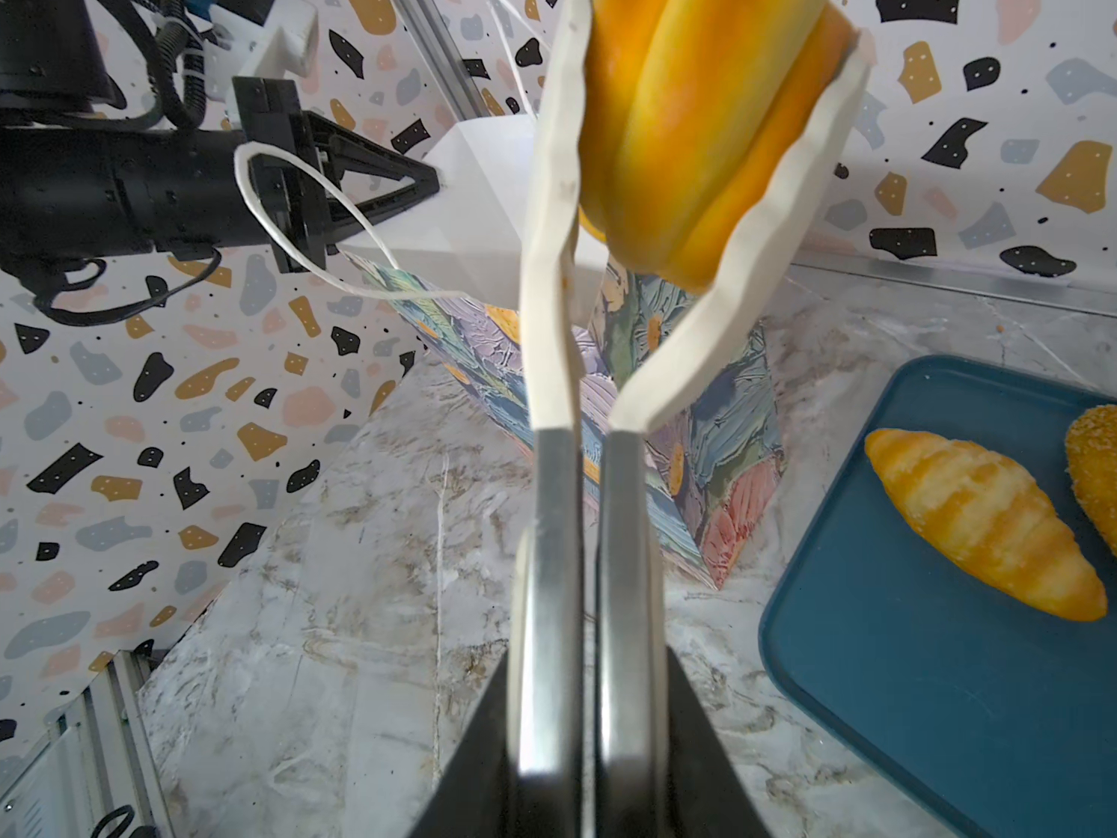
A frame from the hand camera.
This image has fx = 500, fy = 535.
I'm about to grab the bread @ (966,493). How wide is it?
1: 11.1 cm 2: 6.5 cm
2

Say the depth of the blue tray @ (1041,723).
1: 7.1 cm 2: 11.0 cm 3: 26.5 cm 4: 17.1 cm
3

